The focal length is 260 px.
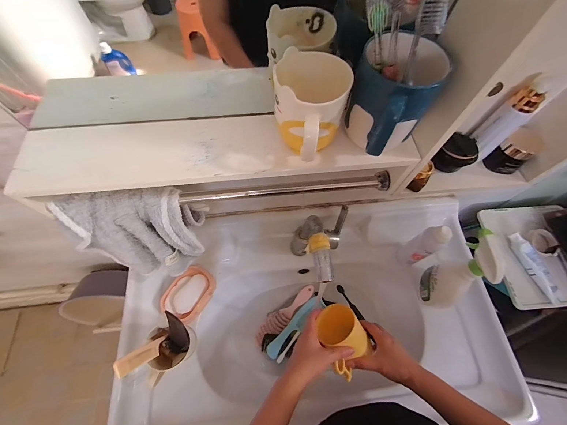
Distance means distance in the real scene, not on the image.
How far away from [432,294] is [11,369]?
5.944 feet

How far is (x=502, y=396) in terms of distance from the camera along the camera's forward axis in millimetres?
525

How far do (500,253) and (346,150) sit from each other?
24.07 inches

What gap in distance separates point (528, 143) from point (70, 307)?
4.056 feet

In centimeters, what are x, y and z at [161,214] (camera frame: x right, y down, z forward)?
(-17.6, 0.3, 37.3)

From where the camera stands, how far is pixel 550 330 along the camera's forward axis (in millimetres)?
1020

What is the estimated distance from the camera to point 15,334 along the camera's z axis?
1304 millimetres

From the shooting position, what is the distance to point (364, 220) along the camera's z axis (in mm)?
695

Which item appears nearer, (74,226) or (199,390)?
(74,226)

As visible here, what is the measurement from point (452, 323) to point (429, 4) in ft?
2.115

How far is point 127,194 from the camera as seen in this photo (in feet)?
1.179

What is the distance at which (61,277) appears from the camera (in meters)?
0.992

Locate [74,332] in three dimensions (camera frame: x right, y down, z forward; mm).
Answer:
(-1026, 590, 1270)

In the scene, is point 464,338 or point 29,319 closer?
point 464,338

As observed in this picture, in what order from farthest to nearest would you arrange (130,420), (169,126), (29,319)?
(29,319) → (130,420) → (169,126)

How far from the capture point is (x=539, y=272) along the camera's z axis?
640 mm

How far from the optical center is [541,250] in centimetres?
68.9

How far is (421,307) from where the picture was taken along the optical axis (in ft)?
2.024

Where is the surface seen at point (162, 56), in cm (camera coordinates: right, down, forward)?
(-104.8, -136.0, 225.0)

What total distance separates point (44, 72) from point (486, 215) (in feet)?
8.183

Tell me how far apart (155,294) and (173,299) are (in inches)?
2.00

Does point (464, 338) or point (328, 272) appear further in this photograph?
point (464, 338)

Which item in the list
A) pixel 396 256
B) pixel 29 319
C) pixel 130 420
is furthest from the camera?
pixel 29 319
